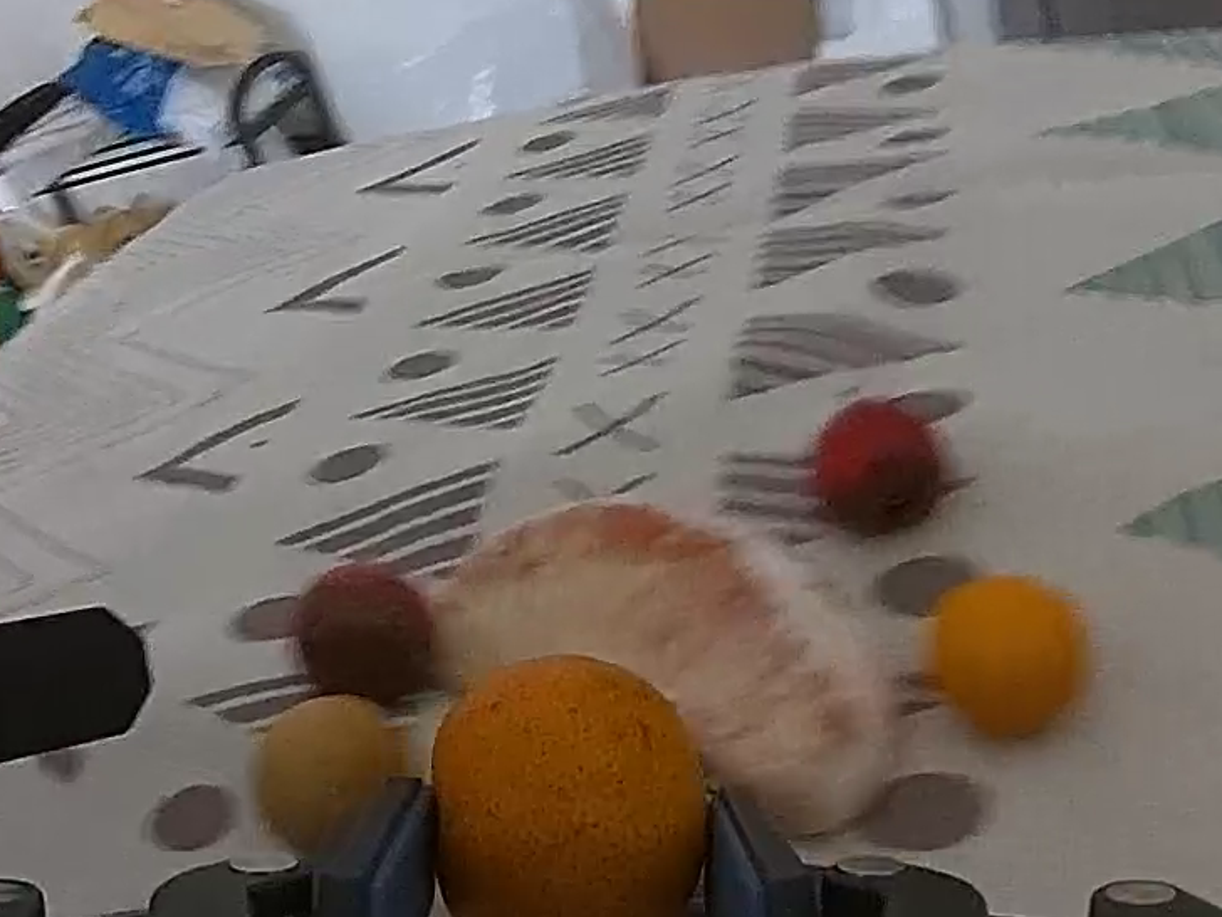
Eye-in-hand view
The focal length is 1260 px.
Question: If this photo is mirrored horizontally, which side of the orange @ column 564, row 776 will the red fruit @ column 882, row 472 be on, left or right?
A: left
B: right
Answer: A

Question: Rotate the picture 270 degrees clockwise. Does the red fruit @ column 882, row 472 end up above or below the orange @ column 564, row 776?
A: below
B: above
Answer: B

